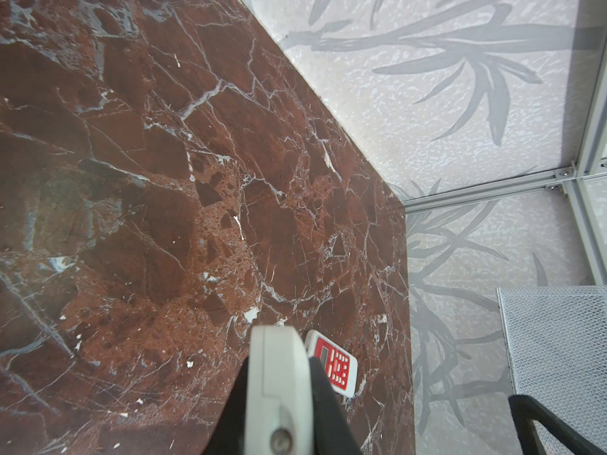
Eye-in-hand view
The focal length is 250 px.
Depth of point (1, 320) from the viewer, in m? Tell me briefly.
Seen from the camera, point (1, 320) lies at a depth of 0.13 m.

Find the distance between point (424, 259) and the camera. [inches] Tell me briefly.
Point (424, 259) is at a depth of 31 in.

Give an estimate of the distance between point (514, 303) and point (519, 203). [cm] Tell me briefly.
The segment joining point (514, 303) and point (519, 203) has a length of 26 cm.

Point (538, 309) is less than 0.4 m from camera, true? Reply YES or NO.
NO

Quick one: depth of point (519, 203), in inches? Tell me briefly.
The distance between the lens and point (519, 203) is 28 in.

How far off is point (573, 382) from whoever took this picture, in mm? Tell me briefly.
Relative to the camera, point (573, 382) sits at a depth of 520 mm.

